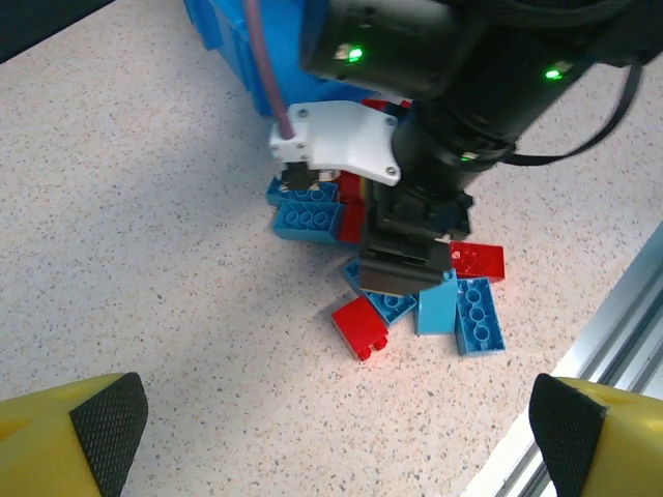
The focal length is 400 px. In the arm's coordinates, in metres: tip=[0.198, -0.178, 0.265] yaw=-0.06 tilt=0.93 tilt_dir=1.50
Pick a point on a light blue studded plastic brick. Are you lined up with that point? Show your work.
Light blue studded plastic brick: at (325, 194)
Going straight down, the gripper lands at: (337, 432)
Offset right in the picture ~ -0.011 m
Offset up in the picture ~ 0.213 m
Picture right, in the arm's axes = (cos(yaw), sin(yaw)) = (cos(-0.06), sin(-0.06)) = (0.998, -0.060)
Picture up, in the arm's axes = (-sin(yaw), cos(yaw)) = (0.060, 0.998)
Move = offset right * picture right + offset up * picture up = -0.011 * (0.998, -0.060) + 0.213 * (0.060, 0.998) = (0.002, 0.213) m
Goal = tip + move = (0.198, -0.178) + (0.002, 0.213) = (0.200, 0.035) m
Distance to move = sqrt(0.002**2 + 0.213**2) = 0.213 m
Lined up (within 0.02 m)? 0.213 >= 0.02, so no
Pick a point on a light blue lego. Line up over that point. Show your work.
Light blue lego: at (307, 222)
Going straight down, the gripper lands at: (337, 432)
Offset right in the picture ~ -0.027 m
Offset up in the picture ~ 0.174 m
Picture right, in the arm's axes = (cos(yaw), sin(yaw)) = (cos(-0.06), sin(-0.06)) = (0.998, -0.060)
Picture up, in the arm's axes = (-sin(yaw), cos(yaw)) = (0.060, 0.998)
Move = offset right * picture right + offset up * picture up = -0.027 * (0.998, -0.060) + 0.174 * (0.060, 0.998) = (-0.017, 0.175) m
Goal = tip + move = (0.198, -0.178) + (-0.017, 0.175) = (0.181, -0.003) m
Distance to move = sqrt((-0.017)**2 + 0.175**2) = 0.176 m
Lined up to begin with (within 0.02 m)? 0.176 >= 0.02, so no
